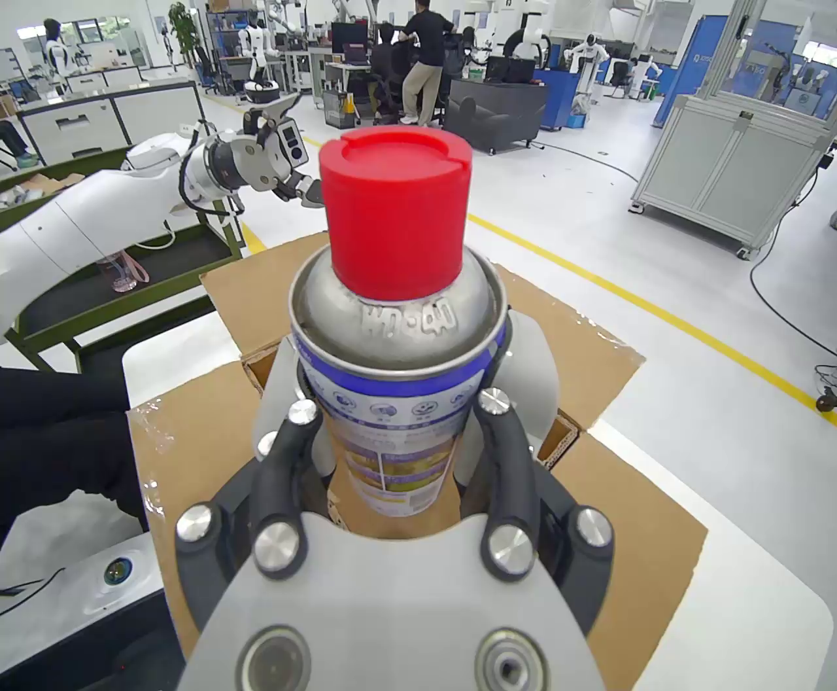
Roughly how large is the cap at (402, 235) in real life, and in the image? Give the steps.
Real size ≈ 4.1 cm
Opposite edges: (392, 126), (408, 300)
Size in the image = √((408 − 392)² + (300 − 126)²) = 175 px
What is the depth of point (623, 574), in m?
0.21
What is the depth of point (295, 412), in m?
0.09
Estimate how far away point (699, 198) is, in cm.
202.3
